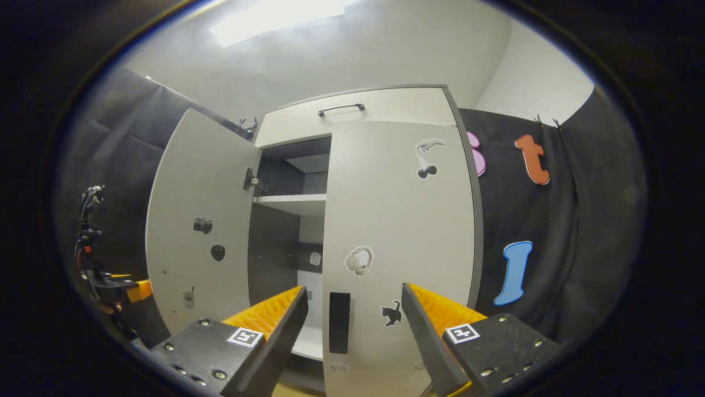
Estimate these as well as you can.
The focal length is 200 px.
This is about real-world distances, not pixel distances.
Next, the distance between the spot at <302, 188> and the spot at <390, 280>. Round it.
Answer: Roughly 21 in.
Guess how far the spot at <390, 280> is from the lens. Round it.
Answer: The camera is 11 in from the spot at <390, 280>.
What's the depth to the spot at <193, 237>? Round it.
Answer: Close to 9 in.
